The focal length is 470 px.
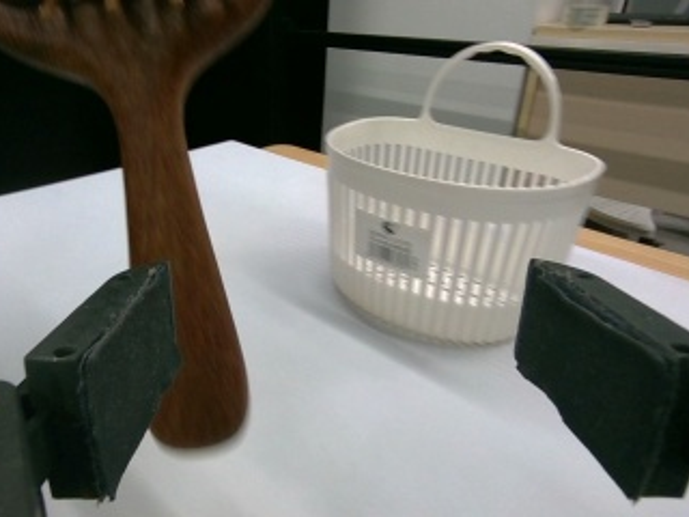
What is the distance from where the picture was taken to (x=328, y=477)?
0.20 meters

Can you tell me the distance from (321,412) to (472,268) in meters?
0.11

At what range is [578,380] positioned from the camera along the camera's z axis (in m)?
0.08

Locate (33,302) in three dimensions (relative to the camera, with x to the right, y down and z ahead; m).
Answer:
(-0.208, 0.030, 0.295)

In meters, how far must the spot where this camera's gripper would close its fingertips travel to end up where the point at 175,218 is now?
0.06

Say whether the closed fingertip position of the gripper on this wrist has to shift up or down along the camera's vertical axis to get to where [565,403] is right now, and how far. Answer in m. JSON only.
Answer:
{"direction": "down", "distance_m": 0.018}

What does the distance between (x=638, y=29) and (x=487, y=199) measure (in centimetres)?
124.4

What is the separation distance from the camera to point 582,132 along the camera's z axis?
4.361ft

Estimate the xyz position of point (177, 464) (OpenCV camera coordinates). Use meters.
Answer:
(-0.074, 0.091, 0.199)

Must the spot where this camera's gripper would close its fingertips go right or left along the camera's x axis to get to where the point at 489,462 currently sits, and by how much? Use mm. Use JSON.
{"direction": "right", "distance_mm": 65}

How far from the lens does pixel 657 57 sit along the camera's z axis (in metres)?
0.90

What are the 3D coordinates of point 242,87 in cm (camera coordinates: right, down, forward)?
(-28.7, -47.9, 128.8)

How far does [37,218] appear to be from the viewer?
408 mm

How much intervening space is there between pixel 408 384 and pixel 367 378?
0.072 feet

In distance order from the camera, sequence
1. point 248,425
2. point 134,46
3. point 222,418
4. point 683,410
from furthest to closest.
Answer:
point 248,425
point 222,418
point 134,46
point 683,410

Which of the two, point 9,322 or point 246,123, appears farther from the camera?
point 246,123

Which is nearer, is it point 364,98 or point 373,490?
point 373,490

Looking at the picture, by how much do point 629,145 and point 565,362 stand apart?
141.1 centimetres

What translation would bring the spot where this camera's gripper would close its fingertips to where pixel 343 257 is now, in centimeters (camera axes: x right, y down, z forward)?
(-0.1, -0.9, 19.0)

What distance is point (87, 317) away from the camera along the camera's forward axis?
7.0 centimetres

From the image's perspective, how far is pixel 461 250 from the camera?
0.816ft

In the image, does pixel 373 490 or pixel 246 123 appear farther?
pixel 246 123

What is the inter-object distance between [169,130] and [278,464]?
15.0cm

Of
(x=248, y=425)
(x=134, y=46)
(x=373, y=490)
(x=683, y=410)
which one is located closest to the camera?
(x=683, y=410)

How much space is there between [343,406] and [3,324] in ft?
0.71

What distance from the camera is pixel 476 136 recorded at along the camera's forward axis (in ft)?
1.07

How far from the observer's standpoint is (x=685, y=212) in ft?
4.13
